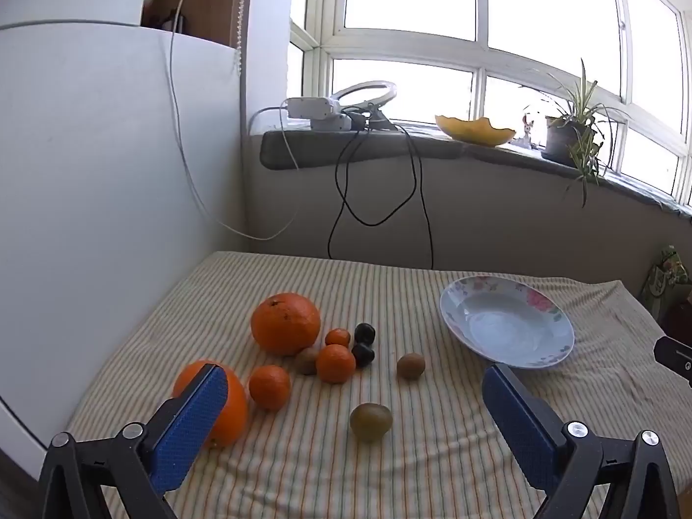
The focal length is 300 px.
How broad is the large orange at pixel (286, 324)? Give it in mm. 72 mm
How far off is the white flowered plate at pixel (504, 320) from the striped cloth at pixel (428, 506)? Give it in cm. 25.9 cm
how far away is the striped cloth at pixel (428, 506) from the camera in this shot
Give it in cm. 17.0 cm
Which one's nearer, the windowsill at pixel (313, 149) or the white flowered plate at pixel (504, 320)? The white flowered plate
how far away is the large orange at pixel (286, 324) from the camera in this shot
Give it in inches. 11.2 in
